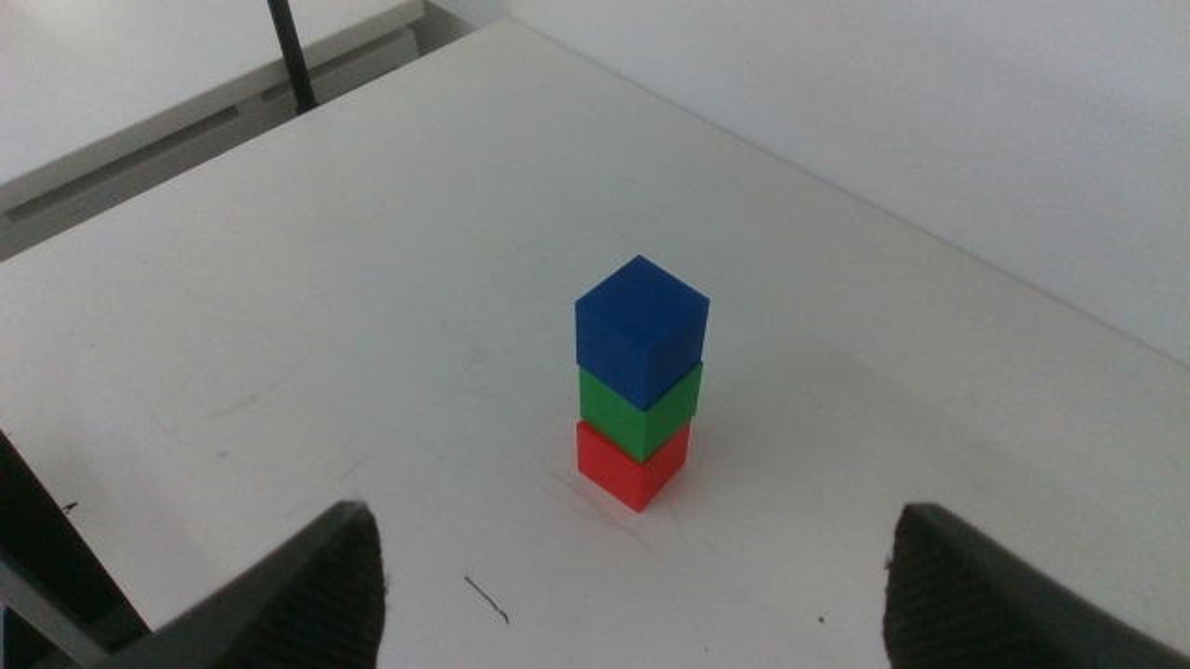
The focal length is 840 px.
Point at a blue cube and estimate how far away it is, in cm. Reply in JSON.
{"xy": [642, 313], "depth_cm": 41.6}
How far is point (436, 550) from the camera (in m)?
0.50
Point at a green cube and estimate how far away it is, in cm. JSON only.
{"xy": [638, 428], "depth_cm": 45.5}
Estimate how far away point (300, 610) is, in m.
0.09
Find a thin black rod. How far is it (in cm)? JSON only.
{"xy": [300, 82], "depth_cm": 82.8}
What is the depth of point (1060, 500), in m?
0.53
